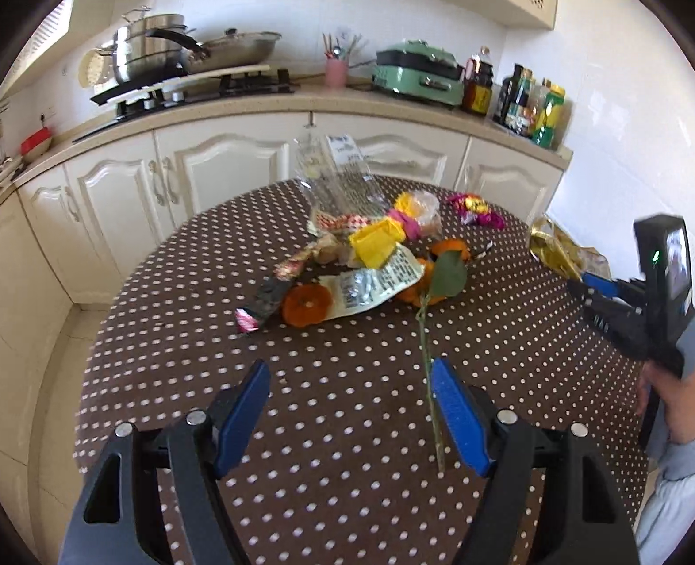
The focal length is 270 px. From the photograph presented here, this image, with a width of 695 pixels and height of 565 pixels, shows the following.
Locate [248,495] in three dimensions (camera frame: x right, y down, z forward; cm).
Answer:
(-5.2, 10.9, 10.2)

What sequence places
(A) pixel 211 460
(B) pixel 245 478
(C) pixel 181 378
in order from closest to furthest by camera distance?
(A) pixel 211 460, (B) pixel 245 478, (C) pixel 181 378

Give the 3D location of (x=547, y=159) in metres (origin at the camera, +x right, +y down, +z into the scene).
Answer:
(0.628, -0.398, 0.624)

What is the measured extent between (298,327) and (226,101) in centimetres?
57.9

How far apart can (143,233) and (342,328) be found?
839mm

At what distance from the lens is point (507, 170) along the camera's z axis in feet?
2.173

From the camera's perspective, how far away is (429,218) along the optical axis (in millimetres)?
213

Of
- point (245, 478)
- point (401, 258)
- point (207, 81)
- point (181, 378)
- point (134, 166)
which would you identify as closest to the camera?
point (245, 478)

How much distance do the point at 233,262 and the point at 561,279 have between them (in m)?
0.365

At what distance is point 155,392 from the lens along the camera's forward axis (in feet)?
0.434

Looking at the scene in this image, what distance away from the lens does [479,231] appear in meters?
0.302

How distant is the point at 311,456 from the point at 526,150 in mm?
878

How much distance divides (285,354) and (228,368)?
0.038 metres

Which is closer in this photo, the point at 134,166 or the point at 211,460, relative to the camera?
the point at 211,460

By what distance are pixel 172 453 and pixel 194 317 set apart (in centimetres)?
14.4

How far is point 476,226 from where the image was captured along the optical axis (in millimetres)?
308

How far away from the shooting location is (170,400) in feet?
0.430

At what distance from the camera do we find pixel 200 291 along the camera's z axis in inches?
7.68

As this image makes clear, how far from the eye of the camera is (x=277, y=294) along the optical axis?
7.03 inches

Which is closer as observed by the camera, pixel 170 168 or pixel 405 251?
pixel 405 251

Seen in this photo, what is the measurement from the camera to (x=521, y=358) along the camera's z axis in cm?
17.8

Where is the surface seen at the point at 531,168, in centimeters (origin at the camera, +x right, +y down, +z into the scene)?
(56.9, -36.1, 65.3)

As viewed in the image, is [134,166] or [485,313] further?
[134,166]
